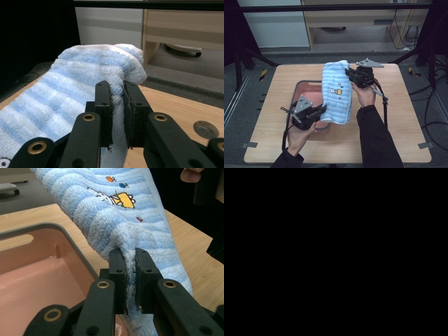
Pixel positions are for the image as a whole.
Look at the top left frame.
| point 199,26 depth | 1148 mm. |
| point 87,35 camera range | 1604 mm. |
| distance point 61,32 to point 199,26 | 1178 mm. |
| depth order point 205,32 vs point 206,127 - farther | Point 205,32. |
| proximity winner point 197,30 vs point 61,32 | Point 197,30. |
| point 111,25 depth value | 1419 mm. |
